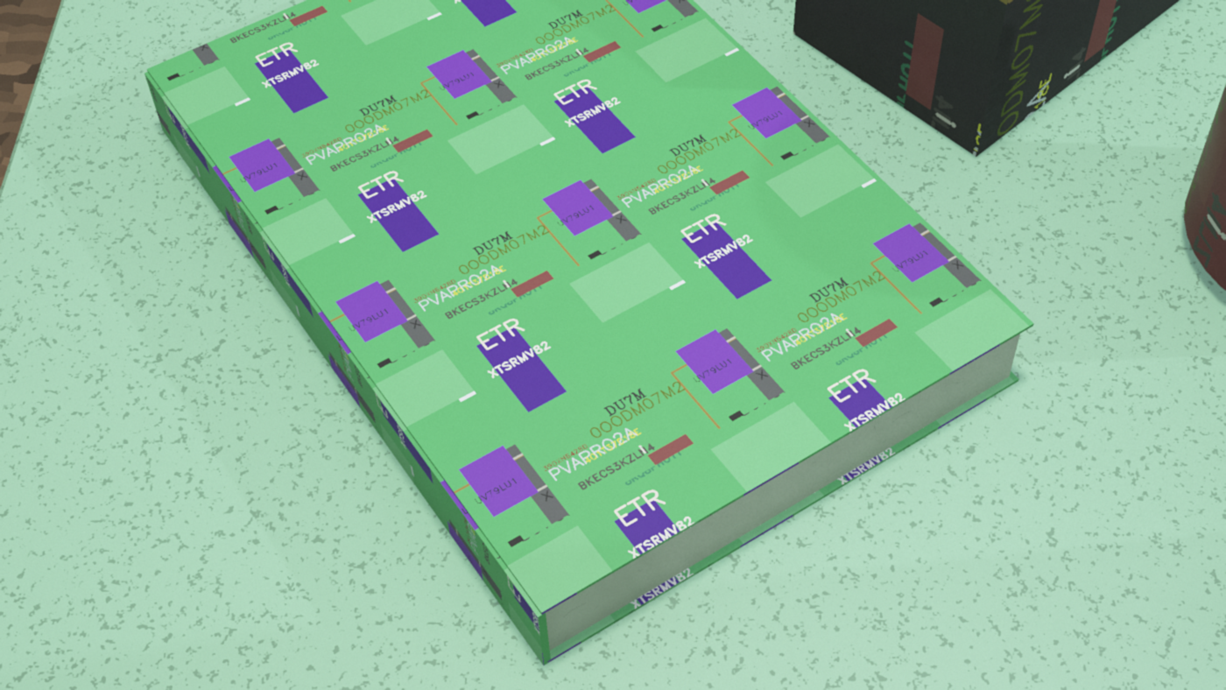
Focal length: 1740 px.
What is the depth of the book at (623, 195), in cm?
48.0
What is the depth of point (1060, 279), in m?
0.464
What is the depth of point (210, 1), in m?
0.541
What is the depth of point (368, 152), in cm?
46.6
